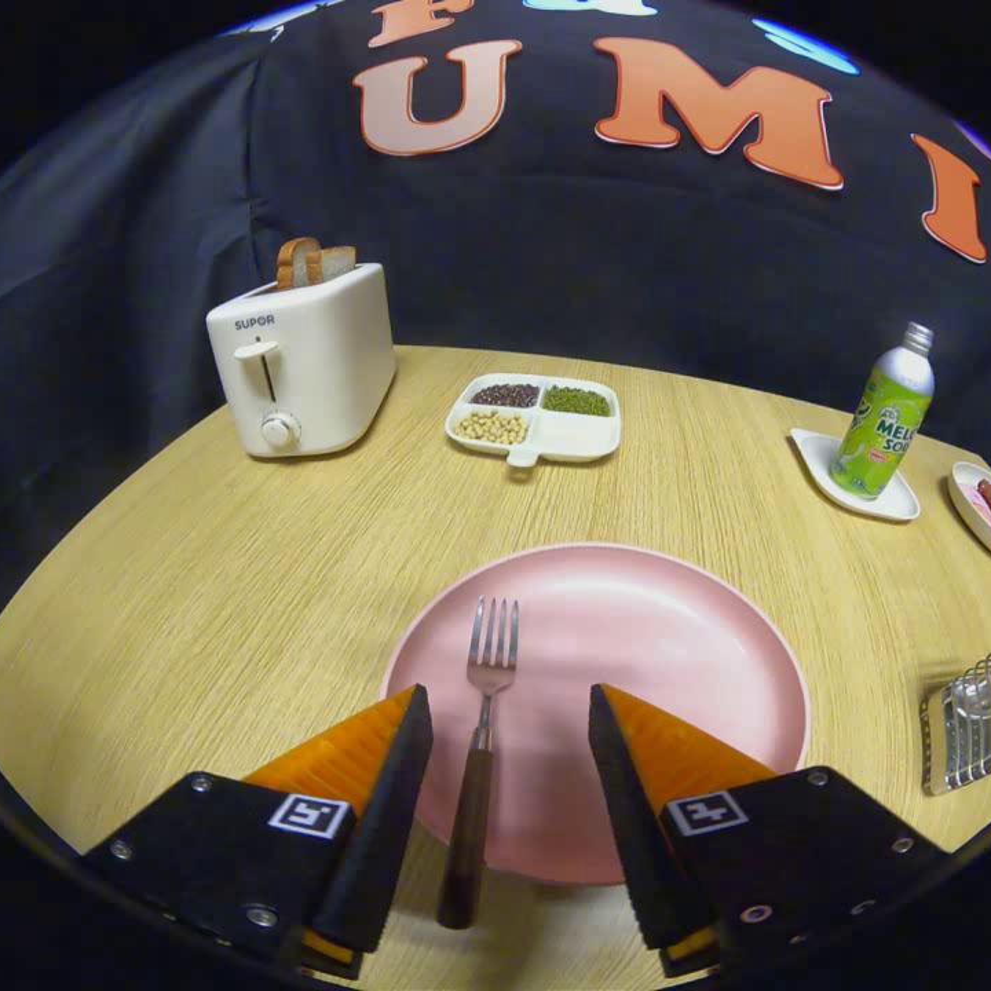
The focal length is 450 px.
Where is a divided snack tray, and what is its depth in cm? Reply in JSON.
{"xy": [563, 435], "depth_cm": 38.8}
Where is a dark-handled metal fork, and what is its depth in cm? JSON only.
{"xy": [490, 648], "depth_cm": 22.2}
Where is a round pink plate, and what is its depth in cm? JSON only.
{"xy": [637, 624], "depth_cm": 23.8}
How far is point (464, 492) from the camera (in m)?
0.34
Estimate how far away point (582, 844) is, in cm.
14.0
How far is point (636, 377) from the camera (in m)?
0.55
